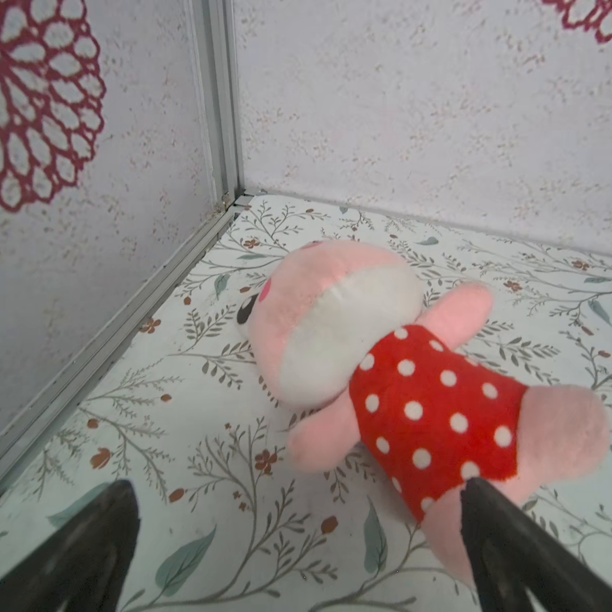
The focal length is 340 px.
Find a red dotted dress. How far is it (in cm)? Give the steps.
Pixel: (436, 406)
Edges: (375, 456), (497, 373)
Apparent span = √((497 - 375)² + (456 - 373)²) = 148 px
Real span ≈ 7.2 cm
Depth = focal length × real span / apparent span = 340 × 7.2 / 148 = 16.5 cm
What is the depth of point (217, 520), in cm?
18.0
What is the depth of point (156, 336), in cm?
26.7
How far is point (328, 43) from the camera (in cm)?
36.7
